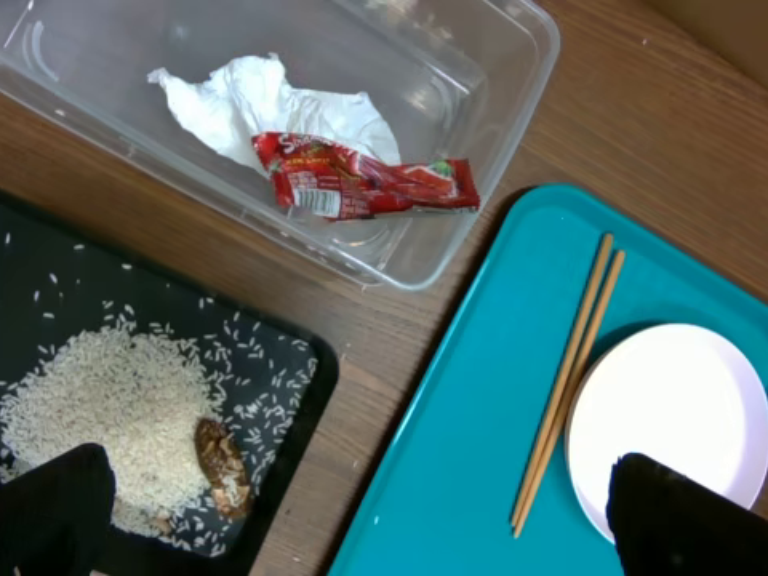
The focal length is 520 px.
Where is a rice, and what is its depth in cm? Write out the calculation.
Position in the image: (117, 394)
Edge pixels: (16, 390), (194, 448)
Size in pixels = sqrt((194 - 16)**2 + (448 - 390)**2) = 187 px
Physical size ~ 12.1 cm
Distance from the camera = focal length * physical size / size in pixels = 520 * 12.1 / 187 = 33.6 cm
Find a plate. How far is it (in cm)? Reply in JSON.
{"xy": [672, 407], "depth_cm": 42.6}
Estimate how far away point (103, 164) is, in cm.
34.8
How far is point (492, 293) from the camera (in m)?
0.400
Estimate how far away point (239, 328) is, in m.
0.364
